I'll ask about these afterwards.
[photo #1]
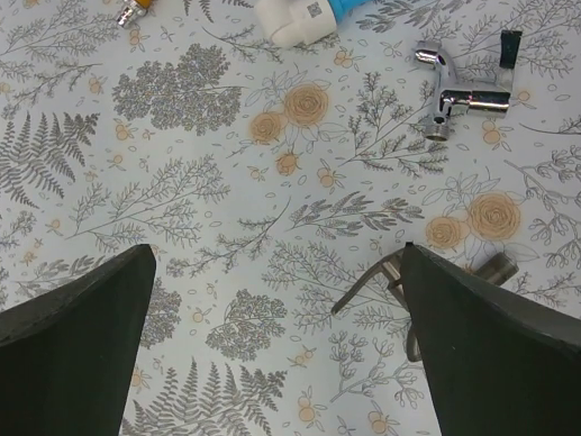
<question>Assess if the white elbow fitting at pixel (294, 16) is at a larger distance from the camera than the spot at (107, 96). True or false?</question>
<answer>false</answer>
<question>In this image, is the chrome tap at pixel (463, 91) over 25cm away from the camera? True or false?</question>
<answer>true</answer>
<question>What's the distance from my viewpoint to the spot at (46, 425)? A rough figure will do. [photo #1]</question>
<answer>8cm</answer>
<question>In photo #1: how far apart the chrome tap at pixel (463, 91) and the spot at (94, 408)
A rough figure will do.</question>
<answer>33cm</answer>
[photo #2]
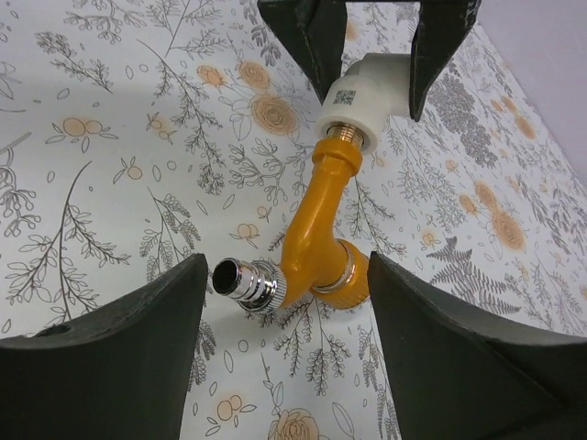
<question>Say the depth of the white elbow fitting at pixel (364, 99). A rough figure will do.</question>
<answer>19cm</answer>
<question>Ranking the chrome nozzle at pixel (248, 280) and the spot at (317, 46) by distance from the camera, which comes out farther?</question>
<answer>the spot at (317, 46)</answer>
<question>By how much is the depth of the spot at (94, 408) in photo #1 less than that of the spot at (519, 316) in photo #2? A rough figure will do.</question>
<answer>21cm</answer>
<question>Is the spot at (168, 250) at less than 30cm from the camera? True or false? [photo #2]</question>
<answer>true</answer>
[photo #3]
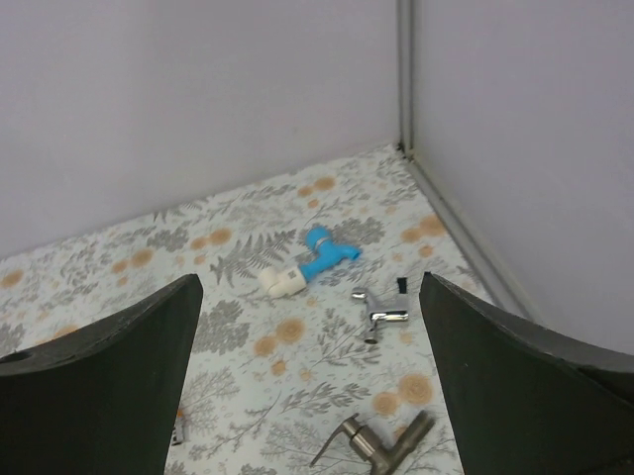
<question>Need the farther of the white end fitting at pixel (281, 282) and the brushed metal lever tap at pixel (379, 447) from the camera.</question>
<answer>the white end fitting</answer>
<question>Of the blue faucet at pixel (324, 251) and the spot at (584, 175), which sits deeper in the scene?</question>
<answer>the blue faucet at pixel (324, 251)</answer>
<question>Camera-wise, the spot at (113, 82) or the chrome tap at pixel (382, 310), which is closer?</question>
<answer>the chrome tap at pixel (382, 310)</answer>
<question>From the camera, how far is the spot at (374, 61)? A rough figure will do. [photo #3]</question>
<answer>67cm</answer>
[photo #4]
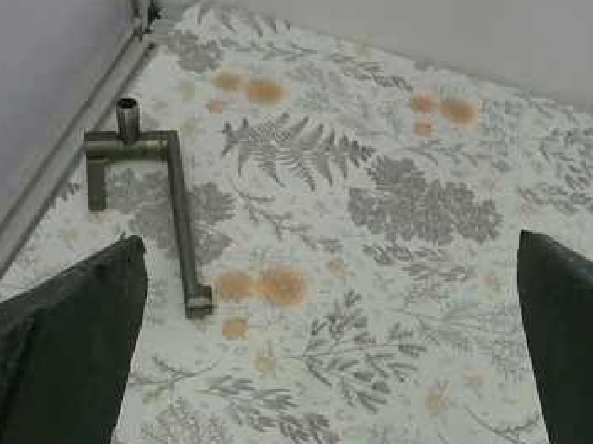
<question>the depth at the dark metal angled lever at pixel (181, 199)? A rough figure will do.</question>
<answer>59cm</answer>
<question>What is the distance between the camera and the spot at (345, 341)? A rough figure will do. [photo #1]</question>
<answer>36cm</answer>
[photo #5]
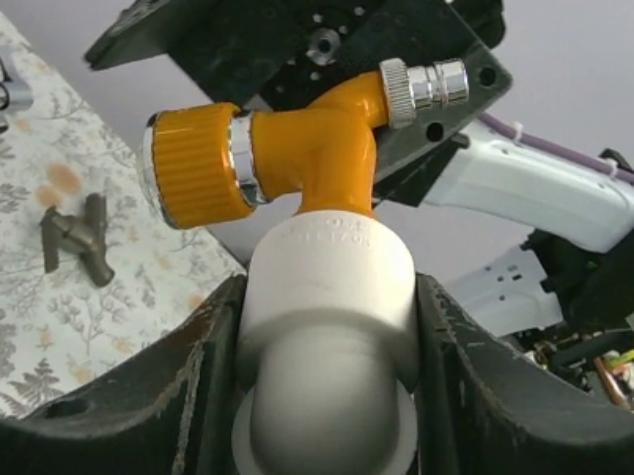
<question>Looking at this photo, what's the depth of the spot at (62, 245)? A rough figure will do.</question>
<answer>57cm</answer>
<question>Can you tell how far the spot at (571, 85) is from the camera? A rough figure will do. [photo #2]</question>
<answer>51cm</answer>
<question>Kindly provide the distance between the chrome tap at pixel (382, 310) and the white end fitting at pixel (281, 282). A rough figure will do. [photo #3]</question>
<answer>15cm</answer>
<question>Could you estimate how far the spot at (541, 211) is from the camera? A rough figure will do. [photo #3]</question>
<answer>45cm</answer>
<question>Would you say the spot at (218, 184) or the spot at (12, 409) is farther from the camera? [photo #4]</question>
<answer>the spot at (218, 184)</answer>
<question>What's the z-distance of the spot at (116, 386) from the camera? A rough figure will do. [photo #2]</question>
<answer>7cm</answer>
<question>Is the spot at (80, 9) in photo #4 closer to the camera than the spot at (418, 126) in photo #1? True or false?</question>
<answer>false</answer>
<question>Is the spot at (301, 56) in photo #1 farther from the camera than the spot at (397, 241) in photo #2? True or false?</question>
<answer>true</answer>
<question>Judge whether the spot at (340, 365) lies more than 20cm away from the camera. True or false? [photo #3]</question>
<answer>true</answer>
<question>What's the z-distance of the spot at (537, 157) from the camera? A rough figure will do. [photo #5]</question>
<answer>42cm</answer>
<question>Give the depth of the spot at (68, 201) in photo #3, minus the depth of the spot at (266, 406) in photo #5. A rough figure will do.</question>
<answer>60cm</answer>
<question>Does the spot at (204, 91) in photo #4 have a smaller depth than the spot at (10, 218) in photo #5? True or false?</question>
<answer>false</answer>
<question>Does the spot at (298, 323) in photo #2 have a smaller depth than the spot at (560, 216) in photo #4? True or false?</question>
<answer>true</answer>
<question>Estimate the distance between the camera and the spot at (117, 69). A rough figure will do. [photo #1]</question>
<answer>42cm</answer>
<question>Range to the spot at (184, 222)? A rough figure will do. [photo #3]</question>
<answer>73cm</answer>
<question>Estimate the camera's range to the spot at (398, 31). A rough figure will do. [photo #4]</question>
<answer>75cm</answer>
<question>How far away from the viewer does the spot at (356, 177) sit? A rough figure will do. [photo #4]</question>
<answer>65cm</answer>
